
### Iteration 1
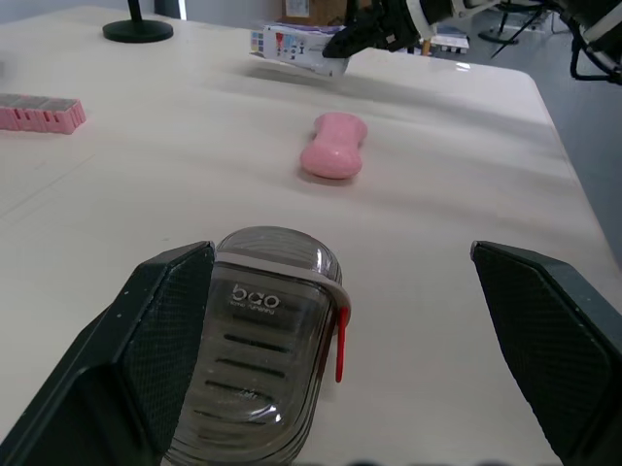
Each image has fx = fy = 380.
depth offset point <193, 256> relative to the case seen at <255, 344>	-6.6 cm

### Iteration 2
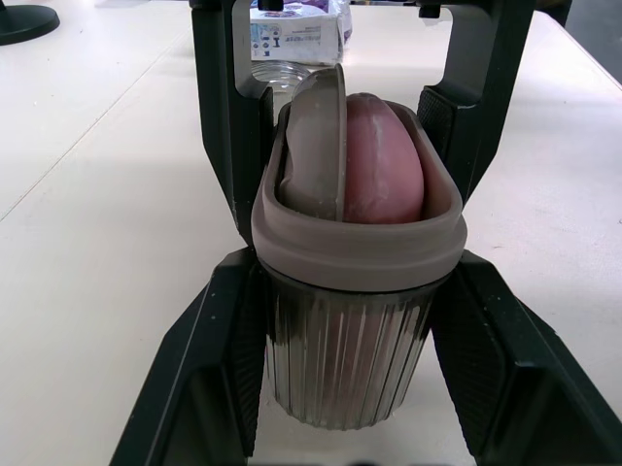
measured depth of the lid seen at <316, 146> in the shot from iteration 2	7.2 cm

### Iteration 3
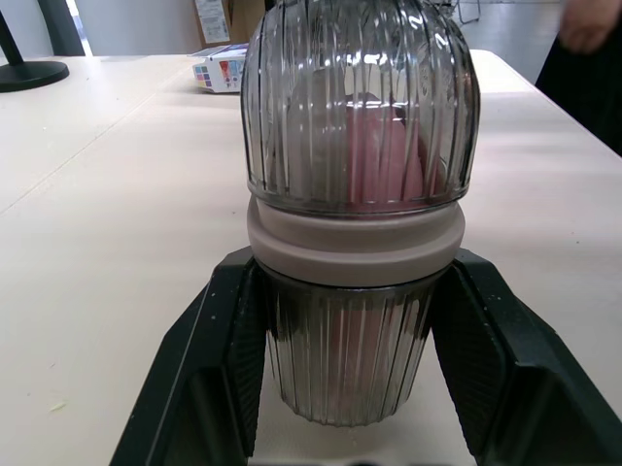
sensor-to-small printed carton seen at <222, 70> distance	38.8 cm
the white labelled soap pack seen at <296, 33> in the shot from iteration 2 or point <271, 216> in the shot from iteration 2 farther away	The white labelled soap pack seen at <296, 33> in the shot from iteration 2
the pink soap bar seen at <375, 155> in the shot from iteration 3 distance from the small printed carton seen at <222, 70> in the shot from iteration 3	37.5 cm
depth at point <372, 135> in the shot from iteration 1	38.5 cm
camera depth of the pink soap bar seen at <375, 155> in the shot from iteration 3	6.2 cm
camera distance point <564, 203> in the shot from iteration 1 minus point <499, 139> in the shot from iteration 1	-8.3 cm
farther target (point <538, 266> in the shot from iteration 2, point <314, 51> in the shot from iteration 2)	Point <314, 51> in the shot from iteration 2
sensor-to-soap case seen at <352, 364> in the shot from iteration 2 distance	8.0 cm
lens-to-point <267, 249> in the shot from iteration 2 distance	7.0 cm
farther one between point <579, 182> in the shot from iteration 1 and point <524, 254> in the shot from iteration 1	Point <579, 182> in the shot from iteration 1
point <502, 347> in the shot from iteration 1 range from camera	8.8 cm
